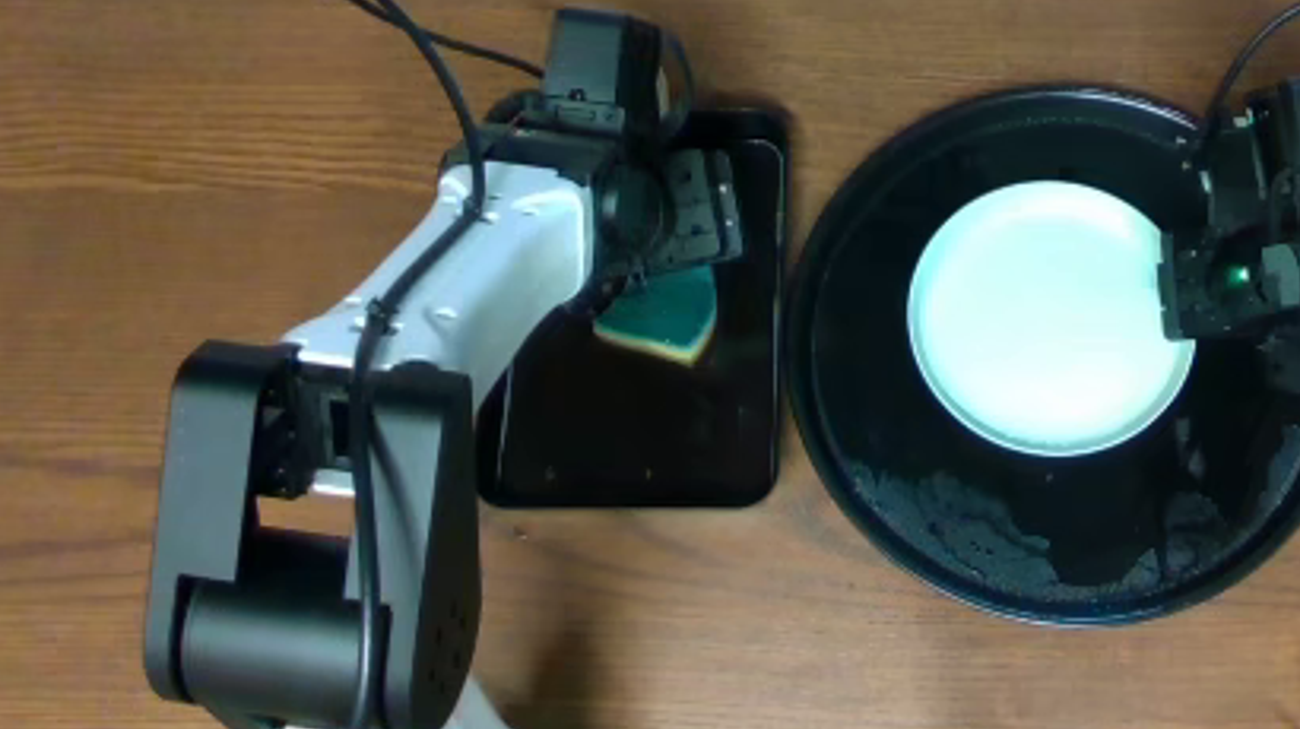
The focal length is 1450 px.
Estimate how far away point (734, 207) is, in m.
0.86
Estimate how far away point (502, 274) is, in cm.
56.7
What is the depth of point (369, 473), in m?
0.46
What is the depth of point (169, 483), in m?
0.47
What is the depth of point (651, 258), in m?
0.84
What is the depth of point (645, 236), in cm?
79.0
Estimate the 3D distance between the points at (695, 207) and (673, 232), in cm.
2.0
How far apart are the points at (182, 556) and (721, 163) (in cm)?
44.8
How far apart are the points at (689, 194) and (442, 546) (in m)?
0.39
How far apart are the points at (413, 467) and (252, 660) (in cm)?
8.3
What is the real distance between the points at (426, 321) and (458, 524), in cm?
7.7
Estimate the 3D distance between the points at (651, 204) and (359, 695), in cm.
37.1
